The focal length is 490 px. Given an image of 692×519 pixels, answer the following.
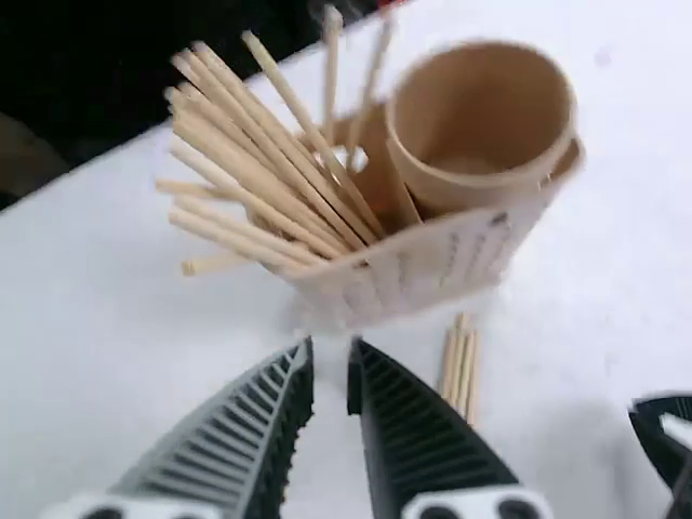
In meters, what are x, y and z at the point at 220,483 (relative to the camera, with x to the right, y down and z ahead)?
(-0.021, 0.037, 0.082)

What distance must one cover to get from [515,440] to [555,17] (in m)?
0.390

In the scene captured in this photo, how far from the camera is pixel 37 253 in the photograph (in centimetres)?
48.3

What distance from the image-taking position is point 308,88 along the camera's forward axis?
1.645 feet

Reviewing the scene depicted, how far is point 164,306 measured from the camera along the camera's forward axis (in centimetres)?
43.0

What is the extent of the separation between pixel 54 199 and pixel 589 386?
1.711 feet

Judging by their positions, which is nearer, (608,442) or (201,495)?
(201,495)

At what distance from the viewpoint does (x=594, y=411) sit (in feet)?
1.111

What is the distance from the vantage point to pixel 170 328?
1.383 ft

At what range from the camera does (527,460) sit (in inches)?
13.24

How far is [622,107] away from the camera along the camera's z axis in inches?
16.61

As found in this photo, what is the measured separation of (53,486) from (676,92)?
24.04 inches

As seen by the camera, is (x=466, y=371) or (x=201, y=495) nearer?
(x=201, y=495)

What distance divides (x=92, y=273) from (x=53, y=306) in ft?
0.151

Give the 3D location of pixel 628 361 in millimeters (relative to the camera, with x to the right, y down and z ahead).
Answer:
(199, 71, 346)

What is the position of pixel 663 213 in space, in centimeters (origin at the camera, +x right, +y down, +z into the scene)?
(24.8, -3.8, 38.4)

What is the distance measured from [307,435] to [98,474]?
17.1 cm

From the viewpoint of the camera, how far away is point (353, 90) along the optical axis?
1.603 feet

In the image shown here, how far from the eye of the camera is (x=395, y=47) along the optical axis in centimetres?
49.7

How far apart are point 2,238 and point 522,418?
518 millimetres

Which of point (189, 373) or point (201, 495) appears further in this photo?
point (189, 373)
